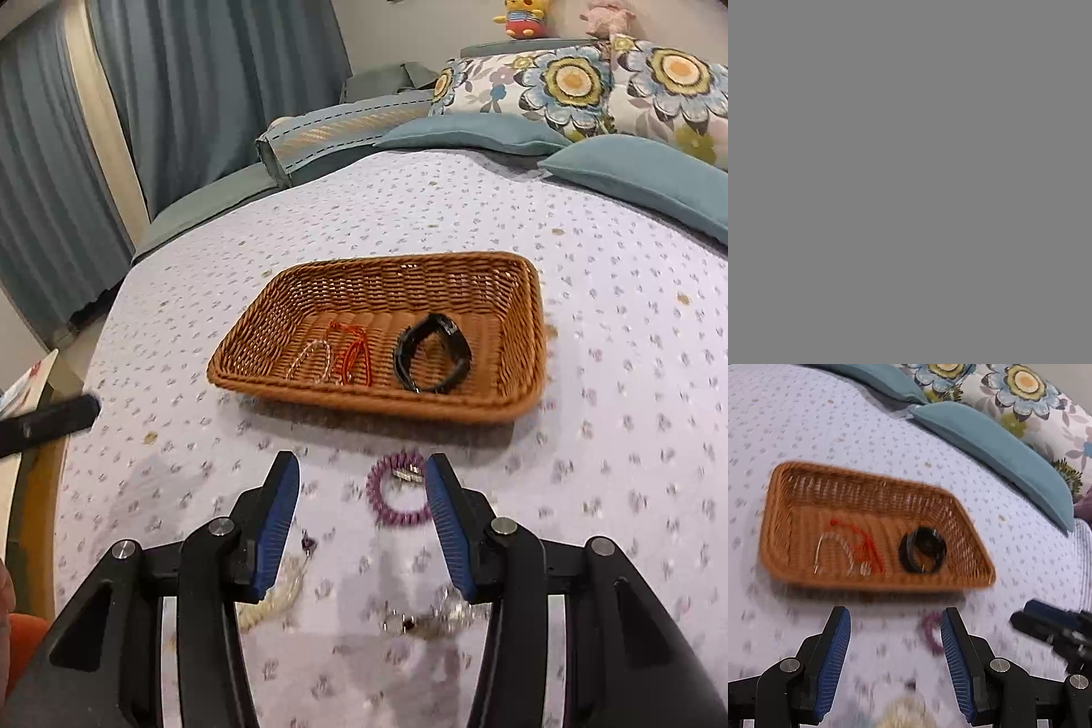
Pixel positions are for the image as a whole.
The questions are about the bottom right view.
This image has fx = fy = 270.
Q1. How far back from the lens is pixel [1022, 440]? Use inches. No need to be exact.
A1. about 35 inches

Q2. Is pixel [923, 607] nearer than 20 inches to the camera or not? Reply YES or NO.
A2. YES

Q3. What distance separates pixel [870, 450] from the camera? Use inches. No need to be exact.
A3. about 24 inches

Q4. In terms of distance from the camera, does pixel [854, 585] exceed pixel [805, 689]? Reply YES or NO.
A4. YES

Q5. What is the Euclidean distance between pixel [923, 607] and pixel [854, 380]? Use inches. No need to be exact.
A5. about 32 inches

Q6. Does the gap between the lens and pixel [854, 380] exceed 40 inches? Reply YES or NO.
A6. NO

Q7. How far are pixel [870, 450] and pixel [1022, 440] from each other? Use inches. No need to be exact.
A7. about 24 inches

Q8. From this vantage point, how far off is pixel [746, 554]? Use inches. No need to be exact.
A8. about 11 inches

